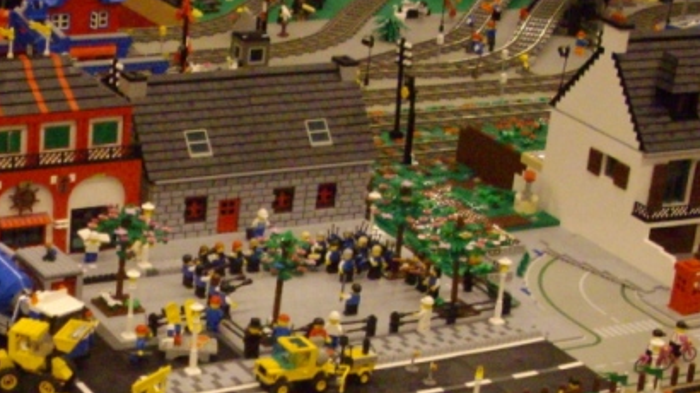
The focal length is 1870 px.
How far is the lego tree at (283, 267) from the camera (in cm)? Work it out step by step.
Opposite edges: (305, 239), (270, 320)
Physical span ≈ 9.9 cm
Apparent span = √((305 − 270)² + (320 − 239)²) = 88 px
Depth = focal length × physical span ÷ apparent span = 1870 × 9.9 ÷ 88 = 210.4 cm
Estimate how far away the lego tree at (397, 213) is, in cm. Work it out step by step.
Opposite edges: (398, 171), (398, 256)
Physical span ≈ 10.4 cm
Apparent span = 256 − 171 = 85 px
Depth = focal length × physical span ÷ apparent span = 1870 × 10.4 ÷ 85 = 228.8 cm
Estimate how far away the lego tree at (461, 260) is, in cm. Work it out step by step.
Opposite edges: (456, 210), (456, 310)
Physical span ≈ 11.8 cm
Apparent span = 310 − 210 = 100 px
Depth = focal length × physical span ÷ apparent span = 1870 × 11.8 ÷ 100 = 220.7 cm
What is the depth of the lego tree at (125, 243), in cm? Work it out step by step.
Opposite edges: (124, 207), (124, 305)
Physical span ≈ 11.2 cm
Apparent span = 305 − 207 = 98 px
Depth = focal length × physical span ÷ apparent span = 1870 × 11.2 ÷ 98 = 213.7 cm
